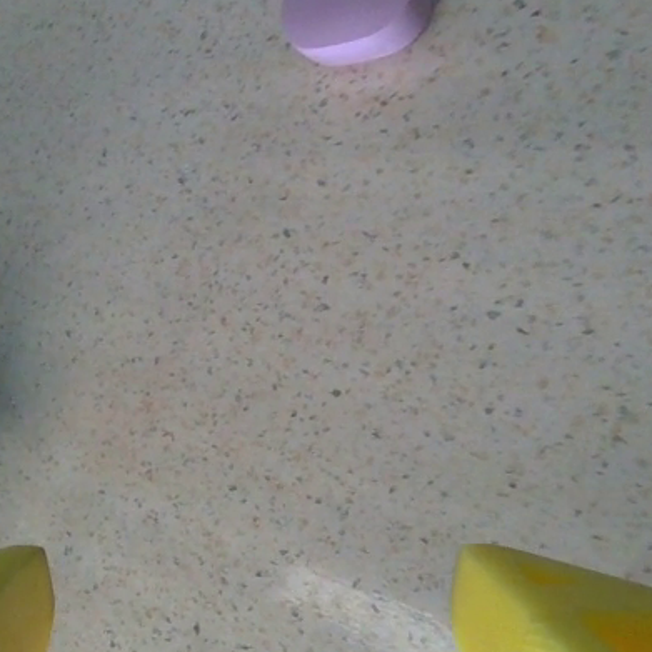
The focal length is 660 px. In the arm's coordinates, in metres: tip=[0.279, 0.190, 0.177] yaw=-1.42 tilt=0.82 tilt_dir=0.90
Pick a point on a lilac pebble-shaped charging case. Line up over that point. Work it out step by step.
Lilac pebble-shaped charging case: pixel (359, 4)
Spot straight below the gripper: (531, 473)
Error right in the image ≈ -0.045 m
Error up in the image ≈ 0.177 m
Image right, in the arm's axes = (cos(yaw), sin(yaw)) = (cos(-1.42), sin(-1.42)) = (0.150, -0.989)
Image up, in the arm's axes = (-sin(yaw), cos(yaw)) = (0.989, 0.150)
Move = error right * image right + error up * image up = -0.045 * (0.150, -0.989) + 0.177 * (0.989, 0.150) = (0.168, 0.071) m
Goal = tip + move = (0.279, 0.190) + (0.168, 0.071) = (0.447, 0.261) m
Length of the move = sqrt(0.168^2 + 0.071^2) = 0.182 m
Lined up already (within 0.02 m)? 0.182 >= 0.02, so no
